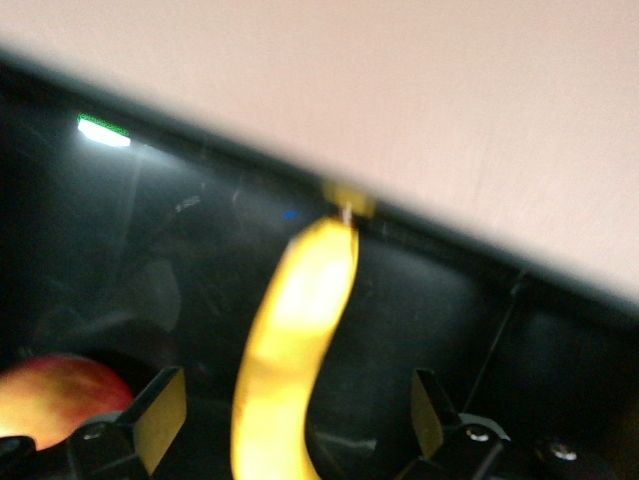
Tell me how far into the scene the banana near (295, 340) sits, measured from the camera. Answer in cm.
18.0 centimeters
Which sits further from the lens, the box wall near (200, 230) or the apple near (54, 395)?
the box wall
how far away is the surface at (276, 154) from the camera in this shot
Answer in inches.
8.2 inches
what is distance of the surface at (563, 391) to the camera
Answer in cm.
23.0 centimeters
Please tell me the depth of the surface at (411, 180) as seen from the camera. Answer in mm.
213 millimeters
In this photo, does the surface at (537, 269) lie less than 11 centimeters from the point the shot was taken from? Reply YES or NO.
NO
